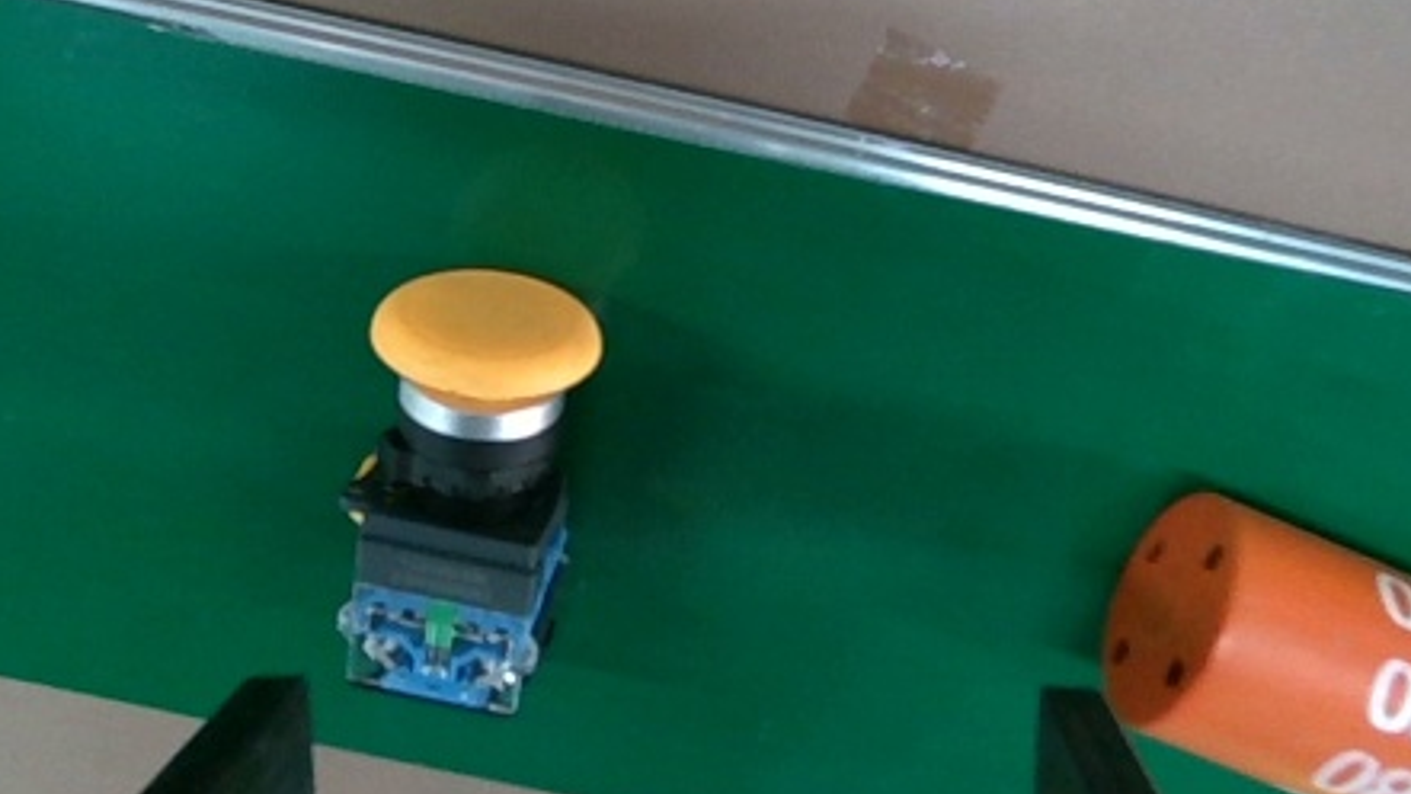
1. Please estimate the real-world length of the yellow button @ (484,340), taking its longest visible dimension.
Measured end to end, the yellow button @ (484,340) is approximately 3.9 cm.
